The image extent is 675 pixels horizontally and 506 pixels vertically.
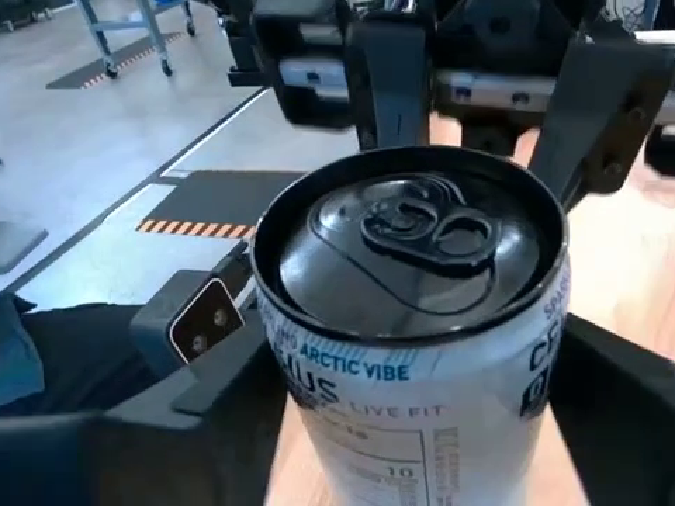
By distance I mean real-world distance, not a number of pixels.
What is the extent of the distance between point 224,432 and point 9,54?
18.929ft

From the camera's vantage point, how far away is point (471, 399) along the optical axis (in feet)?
0.228

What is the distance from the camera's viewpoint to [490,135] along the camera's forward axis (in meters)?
0.177

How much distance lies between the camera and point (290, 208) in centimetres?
9.1

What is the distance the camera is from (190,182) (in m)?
2.142

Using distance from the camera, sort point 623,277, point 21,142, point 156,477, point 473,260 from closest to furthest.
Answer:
point 156,477 → point 473,260 → point 623,277 → point 21,142

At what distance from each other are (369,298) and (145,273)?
67.69 inches

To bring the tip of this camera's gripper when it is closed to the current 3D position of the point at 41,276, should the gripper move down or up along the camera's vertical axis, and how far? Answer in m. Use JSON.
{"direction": "down", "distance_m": 0.068}

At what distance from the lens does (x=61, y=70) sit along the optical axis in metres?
3.967

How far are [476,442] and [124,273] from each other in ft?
5.833

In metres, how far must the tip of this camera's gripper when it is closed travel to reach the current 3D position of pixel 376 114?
0.077

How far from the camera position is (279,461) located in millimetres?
215

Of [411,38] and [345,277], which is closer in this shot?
[345,277]

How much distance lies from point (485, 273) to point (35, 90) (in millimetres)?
4471

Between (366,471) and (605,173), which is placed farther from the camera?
(605,173)

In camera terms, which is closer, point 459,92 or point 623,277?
point 459,92

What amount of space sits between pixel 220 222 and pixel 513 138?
1.736 metres

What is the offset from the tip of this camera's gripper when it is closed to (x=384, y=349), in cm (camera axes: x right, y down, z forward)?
(-1.1, -0.5, -4.3)

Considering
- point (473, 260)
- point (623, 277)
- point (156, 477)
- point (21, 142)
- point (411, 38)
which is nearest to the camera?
point (156, 477)

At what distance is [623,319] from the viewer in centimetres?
23.9

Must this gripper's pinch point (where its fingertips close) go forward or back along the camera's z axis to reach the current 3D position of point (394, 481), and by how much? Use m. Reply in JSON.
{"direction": "back", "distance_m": 0.026}

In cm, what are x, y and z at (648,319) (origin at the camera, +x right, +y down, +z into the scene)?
(16.9, 3.6, 23.6)

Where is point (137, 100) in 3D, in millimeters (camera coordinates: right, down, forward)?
(-1321, -1011, 3117)

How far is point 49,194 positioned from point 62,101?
1504mm

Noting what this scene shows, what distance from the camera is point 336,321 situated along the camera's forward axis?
0.072 meters

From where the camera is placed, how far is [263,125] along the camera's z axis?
8.218ft

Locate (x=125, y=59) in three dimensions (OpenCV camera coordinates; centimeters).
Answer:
(-170.9, -156.9, 381.5)
